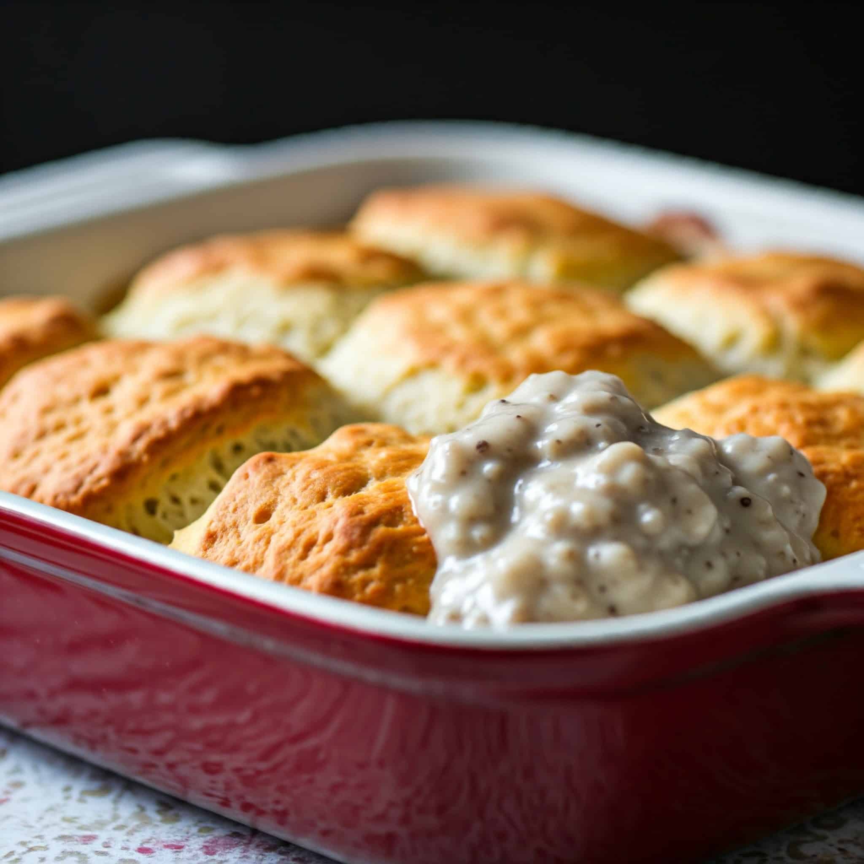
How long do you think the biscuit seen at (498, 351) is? 7.3 centimeters
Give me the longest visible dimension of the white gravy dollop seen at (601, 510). 6.1 centimeters
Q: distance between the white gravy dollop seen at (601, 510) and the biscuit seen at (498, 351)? 9.6 centimeters
